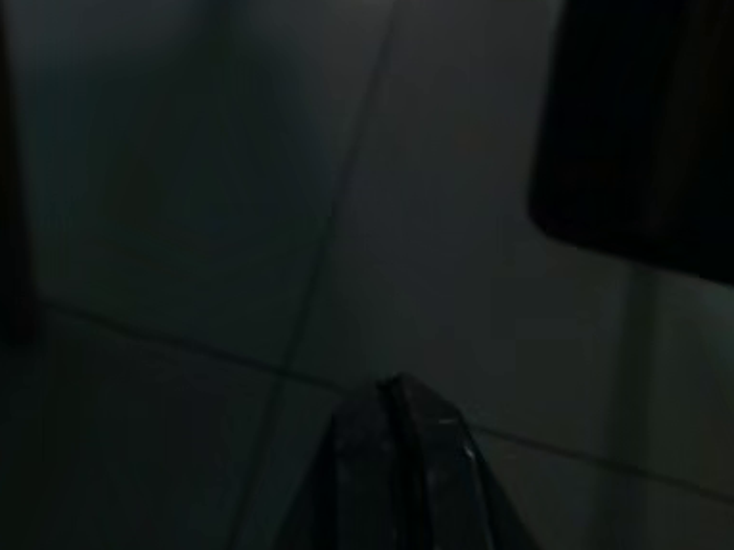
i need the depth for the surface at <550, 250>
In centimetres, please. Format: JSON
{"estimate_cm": 88.7}

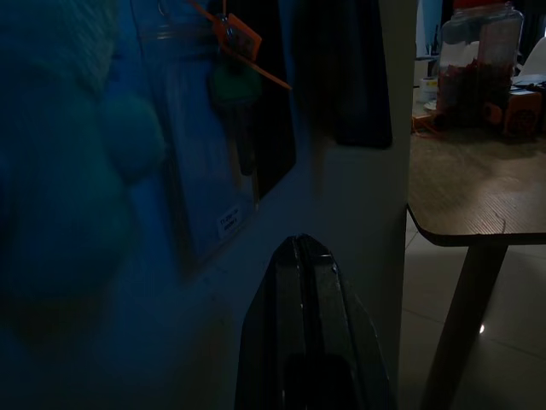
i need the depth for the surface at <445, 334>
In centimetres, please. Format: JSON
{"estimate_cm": 60.0}

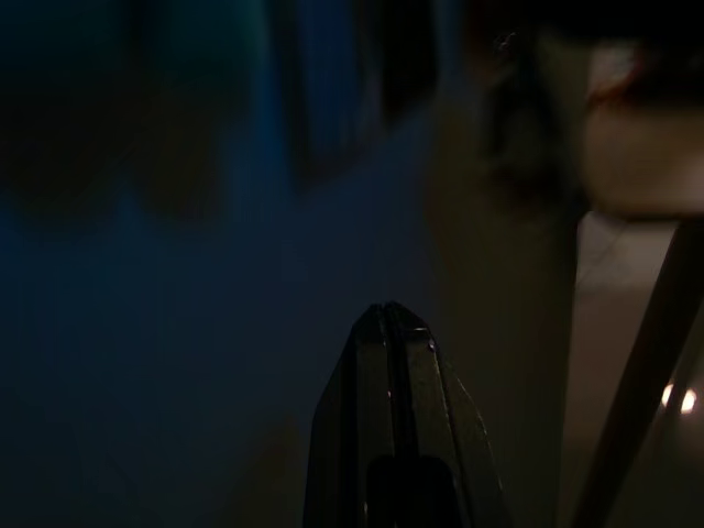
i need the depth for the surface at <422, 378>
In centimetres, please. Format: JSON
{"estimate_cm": 7.7}

